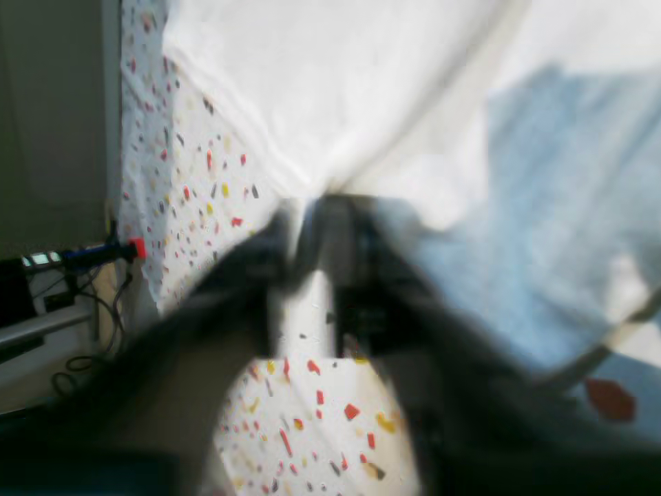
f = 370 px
Need depth of point (316, 389) from the camera.
[A] 0.24 m
[B] 0.12 m
[A]
what depth is point (207, 173) at
[A] 0.64 m
[B] 1.29 m
[C] 0.16 m
[D] 0.31 m
[D]
What depth does the camera see point (95, 36) at?
[A] 2.17 m
[B] 1.01 m
[C] 0.47 m
[D] 4.65 m
[C]
What's the range from the camera to point (363, 118)?
[A] 0.08 m
[B] 0.17 m
[C] 0.68 m
[D] 0.34 m
[B]
Which is nearer in depth, point (222, 65) or point (600, 267)?
[A] point (222, 65)
[B] point (600, 267)
[B]
Between point (222, 65) and point (589, 49), how far is it?
[A] 0.22 m
[B] 0.46 m
[A]
please estimate depth for point (589, 49)
[A] 0.15 m
[B] 0.10 m
[B]
Please determine how far apart point (600, 267) and point (95, 36) are.
[A] 0.60 m
[B] 2.12 m
[C] 1.12 m
[A]
